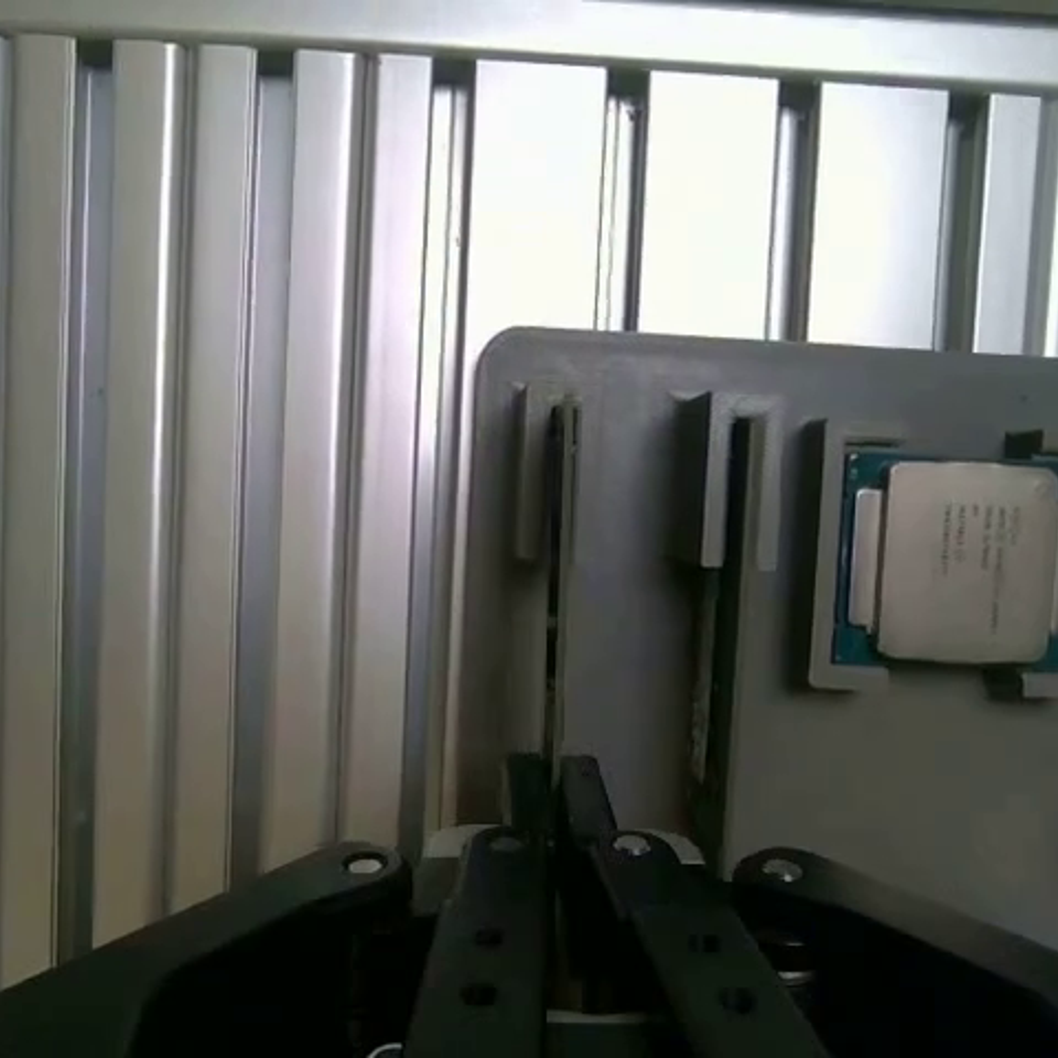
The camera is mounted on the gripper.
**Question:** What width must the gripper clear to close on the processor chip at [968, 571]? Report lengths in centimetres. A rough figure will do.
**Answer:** 4 centimetres

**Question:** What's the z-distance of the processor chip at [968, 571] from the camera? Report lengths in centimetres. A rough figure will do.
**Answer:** 18 centimetres

